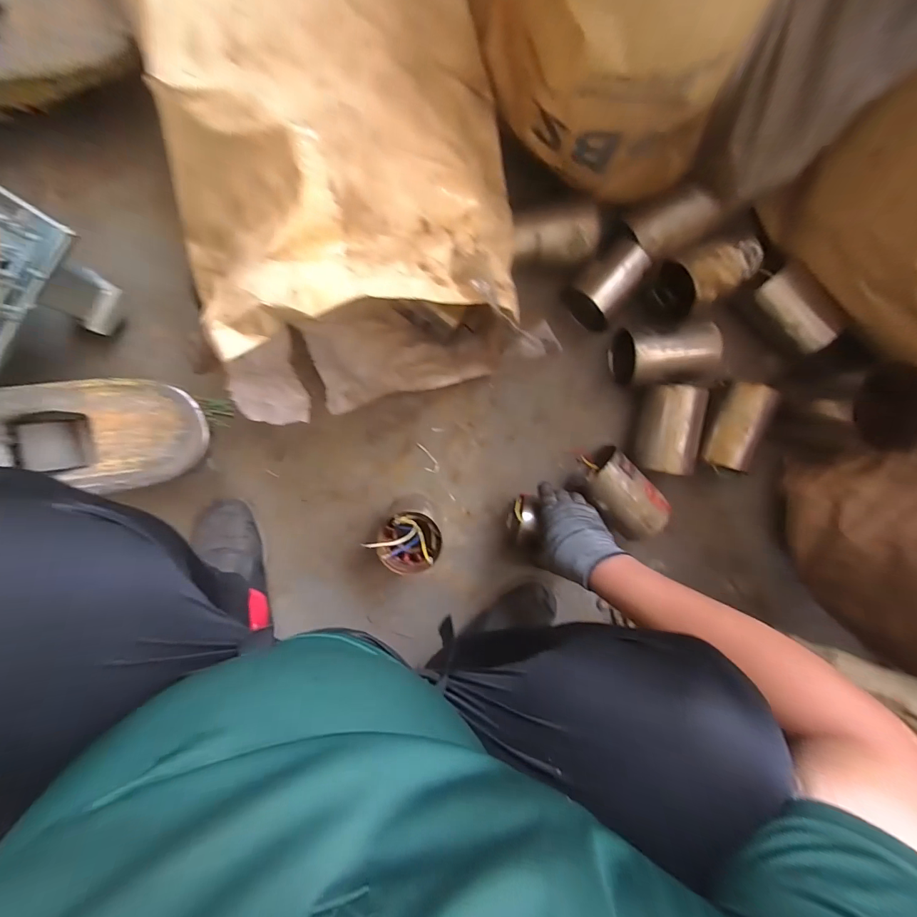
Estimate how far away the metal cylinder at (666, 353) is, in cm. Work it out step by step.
Edges: (608, 359), (724, 348)
Physical size ≈ 18.5 cm
Size in pixels = sqrt((724 - 608)^2 + (359 - 348)^2) = 117 px
Focal length ≈ 400 px
Distance from the camera = focal length * physical size / size in pixels = 400 * 18.5 / 117 = 63.2 cm
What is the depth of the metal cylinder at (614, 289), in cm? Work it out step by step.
Edges: (638, 241), (577, 321)
Physical size ≈ 15.4 cm
Size in pixels = sqrt((638 - 577)^2 + (321 - 241)^2) = 101 px
Distance from the camera = focal length * physical size / size in pixels = 400 * 15.4 / 101 = 61.0 cm
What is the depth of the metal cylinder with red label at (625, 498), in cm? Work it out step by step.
Edges: (586, 454), (659, 533)
Physical size ≈ 17.6 cm
Size in pixels = sqrt((659 - 586)^2 + (533 - 454)^2) = 108 px
Distance from the camera = focal length * physical size / size in pixels = 400 * 17.6 / 108 = 65.2 cm
